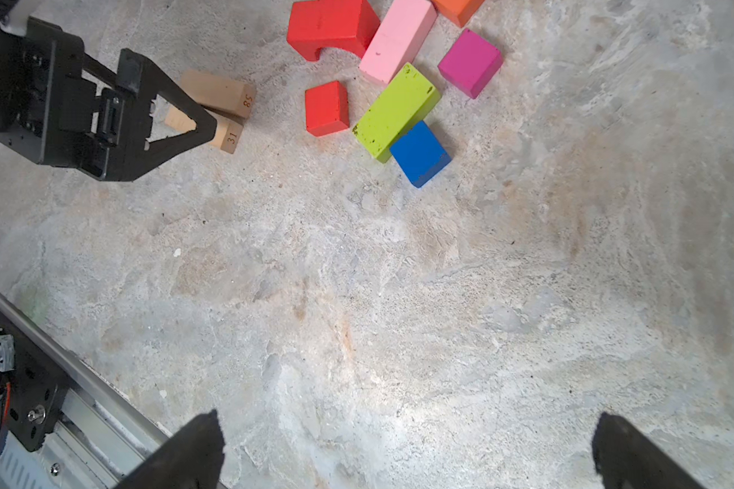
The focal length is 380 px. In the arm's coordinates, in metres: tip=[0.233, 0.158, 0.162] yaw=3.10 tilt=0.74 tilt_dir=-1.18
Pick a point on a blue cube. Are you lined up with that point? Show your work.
Blue cube: at (419, 152)
Where the gripper would land if it went straight down: (489, 355)
Offset right in the picture ≈ -0.037 m
Offset up in the picture ≈ 0.121 m
Picture right, in the arm's axes = (cos(yaw), sin(yaw)) = (cos(3.10), sin(3.10)) = (-0.999, 0.042)
Picture up, in the arm's axes = (-sin(yaw), cos(yaw)) = (-0.042, -0.999)
Move = offset right × picture right + offset up × picture up = -0.037 × (-0.999, 0.042) + 0.121 × (-0.042, -0.999) = (0.032, -0.122) m
New position = tip + move = (0.233, 0.158) + (0.032, -0.122) = (0.265, 0.036) m
Length of the move = √(0.032² + (-0.122)²) = 0.126 m
Lined up (within 0.02 m)? 0.126 ≥ 0.02, so no
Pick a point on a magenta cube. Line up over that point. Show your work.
Magenta cube: at (471, 60)
Where the gripper would land if it went straight down: (489, 355)
Offset right in the picture ≈ 0.001 m
Offset up in the picture ≈ 0.174 m
Picture right, in the arm's axes = (cos(yaw), sin(yaw)) = (cos(3.10), sin(3.10)) = (-0.999, 0.042)
Picture up, in the arm's axes = (-sin(yaw), cos(yaw)) = (-0.042, -0.999)
Move = offset right × picture right + offset up × picture up = 0.001 × (-0.999, 0.042) + 0.174 × (-0.042, -0.999) = (-0.008, -0.174) m
New position = tip + move = (0.233, 0.158) + (-0.008, -0.174) = (0.225, -0.016) m
Length of the move = √((-0.008)² + (-0.174)²) = 0.174 m
Already lined up (within 0.02 m)? 0.174 ≥ 0.02, so no
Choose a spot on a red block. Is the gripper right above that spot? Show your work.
Red block: at (328, 22)
Where the gripper would land if it went straight down: (489, 355)
Offset right in the picture ≈ -0.099 m
Offset up in the picture ≈ 0.217 m
Picture right, in the arm's axes = (cos(yaw), sin(yaw)) = (cos(3.10), sin(3.10)) = (-0.999, 0.042)
Picture up, in the arm's axes = (-sin(yaw), cos(yaw)) = (-0.042, -0.999)
Move = offset right × picture right + offset up × picture up = -0.099 × (-0.999, 0.042) + 0.217 × (-0.042, -0.999) = (0.090, -0.221) m
New position = tip + move = (0.233, 0.158) + (0.090, -0.221) = (0.323, -0.063) m
Length of the move = √(0.090² + (-0.221)²) = 0.239 m
Lined up (within 0.02 m)? 0.239 ≥ 0.02, so no
